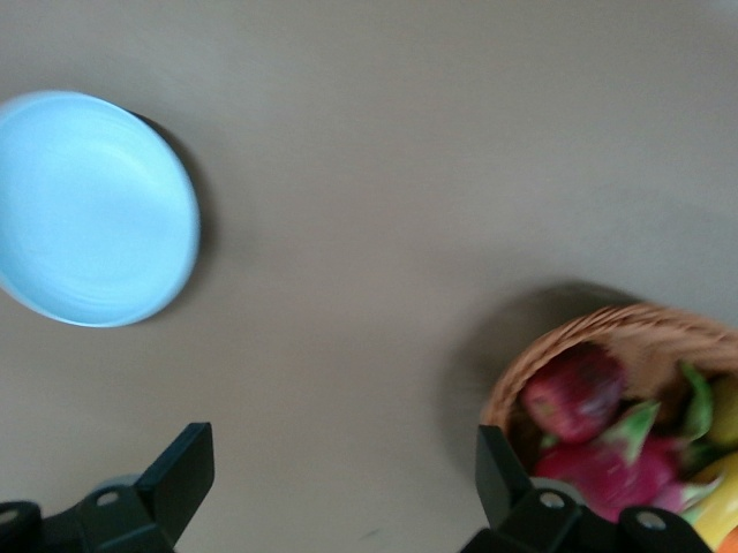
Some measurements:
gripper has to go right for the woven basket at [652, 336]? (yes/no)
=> yes
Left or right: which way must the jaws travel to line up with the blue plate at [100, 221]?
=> Left, that's it.
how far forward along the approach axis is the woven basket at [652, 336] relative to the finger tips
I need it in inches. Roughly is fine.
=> Estimated 9 in.
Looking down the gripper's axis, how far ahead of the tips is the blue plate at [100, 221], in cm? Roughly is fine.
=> The blue plate at [100, 221] is 24 cm ahead.
